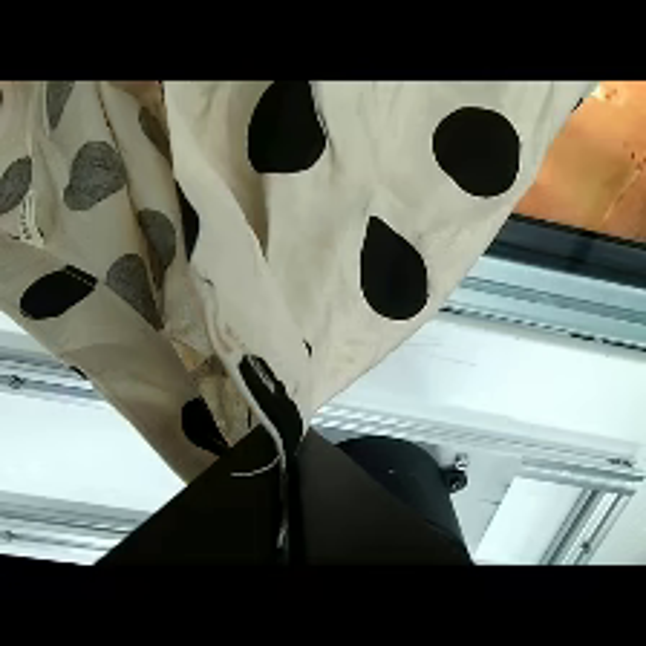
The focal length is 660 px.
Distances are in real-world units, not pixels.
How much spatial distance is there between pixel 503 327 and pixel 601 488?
0.526 feet

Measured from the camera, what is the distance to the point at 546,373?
0.426 metres

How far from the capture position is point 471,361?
1.381ft

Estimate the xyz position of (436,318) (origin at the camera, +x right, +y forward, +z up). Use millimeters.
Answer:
(95, 402, 24)

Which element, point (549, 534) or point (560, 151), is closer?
point (560, 151)

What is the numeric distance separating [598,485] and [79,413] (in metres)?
0.366

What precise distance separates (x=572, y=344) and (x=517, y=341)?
0.114 ft

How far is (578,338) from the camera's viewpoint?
413mm

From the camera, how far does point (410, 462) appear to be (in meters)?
0.439

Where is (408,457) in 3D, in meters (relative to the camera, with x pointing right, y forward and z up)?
(0.086, 0.443, -0.067)

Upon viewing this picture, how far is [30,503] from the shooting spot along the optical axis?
48.1cm

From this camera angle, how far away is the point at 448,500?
1.441 feet

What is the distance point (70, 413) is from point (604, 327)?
34.5cm

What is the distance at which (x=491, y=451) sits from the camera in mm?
457

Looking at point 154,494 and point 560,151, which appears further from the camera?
point 154,494

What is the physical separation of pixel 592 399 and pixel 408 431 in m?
0.122

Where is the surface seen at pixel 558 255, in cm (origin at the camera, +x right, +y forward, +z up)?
(16.1, 38.4, 5.9)

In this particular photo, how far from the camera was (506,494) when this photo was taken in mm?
478

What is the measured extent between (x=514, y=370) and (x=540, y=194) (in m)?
0.116

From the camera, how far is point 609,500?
483mm
